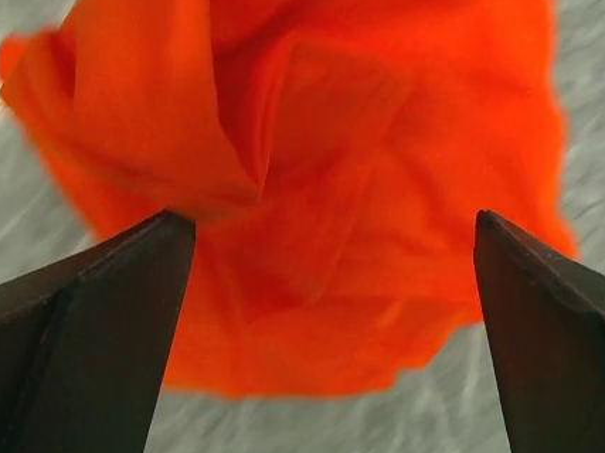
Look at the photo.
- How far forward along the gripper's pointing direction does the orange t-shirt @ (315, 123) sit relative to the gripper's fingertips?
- I'd say 9.4cm.
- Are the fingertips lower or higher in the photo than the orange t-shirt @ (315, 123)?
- In the photo, the fingertips appear lower than the orange t-shirt @ (315, 123).
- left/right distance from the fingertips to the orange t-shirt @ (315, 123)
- That's 1.4cm left.
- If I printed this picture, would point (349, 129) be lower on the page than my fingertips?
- No.
